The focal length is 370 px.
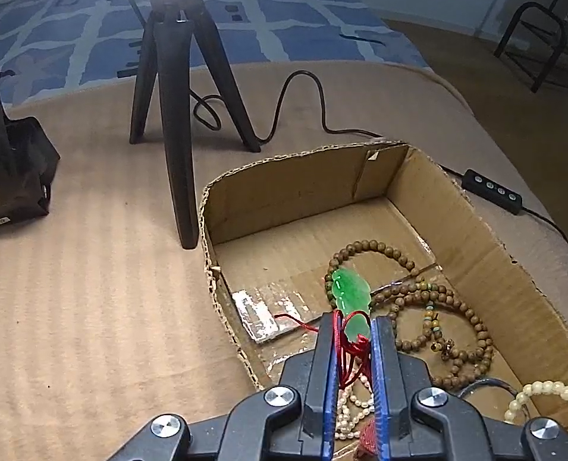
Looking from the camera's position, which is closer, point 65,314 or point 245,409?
point 245,409

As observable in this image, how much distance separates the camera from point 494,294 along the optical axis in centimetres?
22.8

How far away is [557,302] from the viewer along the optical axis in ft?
0.873

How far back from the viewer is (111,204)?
0.920 ft

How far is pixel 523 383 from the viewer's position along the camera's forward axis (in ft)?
0.684

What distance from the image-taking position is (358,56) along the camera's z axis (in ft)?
1.646

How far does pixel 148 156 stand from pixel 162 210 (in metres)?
0.066

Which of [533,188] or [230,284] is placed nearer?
[230,284]

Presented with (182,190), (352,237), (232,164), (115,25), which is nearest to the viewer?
(182,190)

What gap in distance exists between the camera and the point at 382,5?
4.854ft

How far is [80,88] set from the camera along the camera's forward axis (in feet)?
1.219

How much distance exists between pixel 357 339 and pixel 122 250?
8.07 inches

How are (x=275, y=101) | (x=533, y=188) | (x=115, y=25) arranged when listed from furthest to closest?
(x=533, y=188) → (x=115, y=25) → (x=275, y=101)

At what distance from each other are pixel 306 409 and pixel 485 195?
334mm

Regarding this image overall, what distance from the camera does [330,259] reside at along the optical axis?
0.865ft

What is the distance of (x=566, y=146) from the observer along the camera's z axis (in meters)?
1.110

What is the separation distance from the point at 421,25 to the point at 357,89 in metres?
1.594

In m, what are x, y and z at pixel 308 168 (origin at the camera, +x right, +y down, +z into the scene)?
(0.017, -0.043, 0.250)

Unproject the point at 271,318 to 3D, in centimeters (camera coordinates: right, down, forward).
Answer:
(-0.9, 5.6, 23.0)

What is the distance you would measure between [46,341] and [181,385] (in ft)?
0.342

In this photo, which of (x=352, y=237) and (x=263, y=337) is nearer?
(x=263, y=337)

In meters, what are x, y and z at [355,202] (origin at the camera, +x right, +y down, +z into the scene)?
(0.060, -0.023, 0.301)

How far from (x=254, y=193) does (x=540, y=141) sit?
131.8cm
